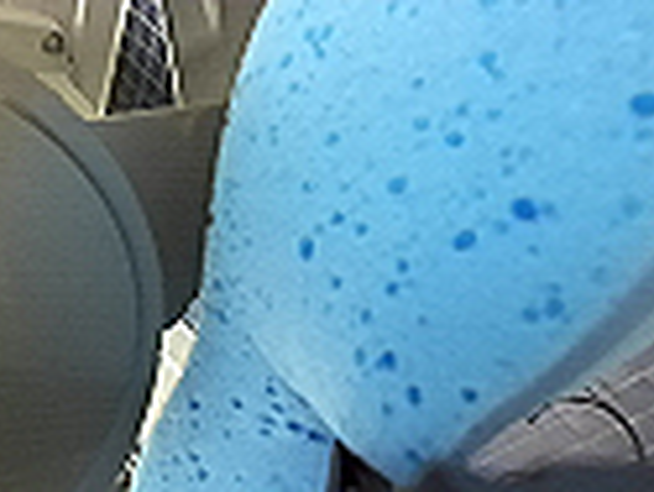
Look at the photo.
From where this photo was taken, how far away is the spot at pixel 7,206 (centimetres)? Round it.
9 cm

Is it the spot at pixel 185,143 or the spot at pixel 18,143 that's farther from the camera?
the spot at pixel 185,143

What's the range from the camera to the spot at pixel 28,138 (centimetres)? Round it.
10 cm

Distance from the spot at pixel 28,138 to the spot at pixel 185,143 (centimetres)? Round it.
8 cm

